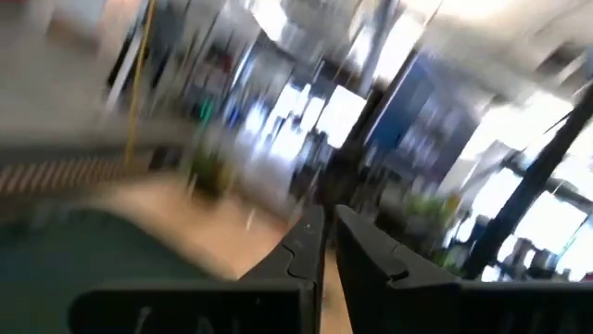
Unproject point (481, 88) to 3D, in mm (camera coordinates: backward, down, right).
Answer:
(-2964, -811, 1819)

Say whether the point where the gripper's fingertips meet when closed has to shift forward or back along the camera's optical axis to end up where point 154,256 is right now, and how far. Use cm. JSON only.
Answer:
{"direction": "forward", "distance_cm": 28.4}

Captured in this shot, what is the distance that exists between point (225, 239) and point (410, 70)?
310.5 cm

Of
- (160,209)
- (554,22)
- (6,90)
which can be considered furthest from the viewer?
(554,22)

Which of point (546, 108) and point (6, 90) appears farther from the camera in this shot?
point (546, 108)

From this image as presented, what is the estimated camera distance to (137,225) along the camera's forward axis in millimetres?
428

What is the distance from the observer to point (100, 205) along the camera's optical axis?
0.420m

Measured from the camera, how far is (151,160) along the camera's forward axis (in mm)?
615

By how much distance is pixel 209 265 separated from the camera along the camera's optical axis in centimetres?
43.7

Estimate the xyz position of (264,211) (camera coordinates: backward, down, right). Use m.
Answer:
(-0.718, 0.100, -0.082)

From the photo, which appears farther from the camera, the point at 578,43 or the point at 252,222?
the point at 578,43

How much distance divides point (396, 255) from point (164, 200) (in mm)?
524

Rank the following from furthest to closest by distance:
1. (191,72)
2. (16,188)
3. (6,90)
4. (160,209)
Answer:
1. (191,72)
2. (6,90)
3. (160,209)
4. (16,188)

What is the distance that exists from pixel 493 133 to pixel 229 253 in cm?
322.6

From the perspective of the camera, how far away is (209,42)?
372.1 centimetres

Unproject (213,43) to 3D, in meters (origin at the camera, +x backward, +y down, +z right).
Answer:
(-3.718, -1.579, -1.063)

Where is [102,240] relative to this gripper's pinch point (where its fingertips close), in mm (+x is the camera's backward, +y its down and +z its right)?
(-258, 68, -253)

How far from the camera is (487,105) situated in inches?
116.10

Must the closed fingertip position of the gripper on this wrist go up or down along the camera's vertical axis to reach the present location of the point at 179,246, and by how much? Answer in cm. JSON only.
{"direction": "down", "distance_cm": 9.3}

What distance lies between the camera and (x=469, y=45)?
2.965 meters

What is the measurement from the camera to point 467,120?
3009 mm

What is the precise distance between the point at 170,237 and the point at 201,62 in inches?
146.75

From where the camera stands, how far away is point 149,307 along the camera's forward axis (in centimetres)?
3.6

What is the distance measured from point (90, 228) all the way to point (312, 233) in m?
0.400

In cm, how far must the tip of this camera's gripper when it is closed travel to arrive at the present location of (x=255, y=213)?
58.6

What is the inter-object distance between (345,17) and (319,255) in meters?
3.850

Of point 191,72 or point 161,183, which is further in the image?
point 191,72
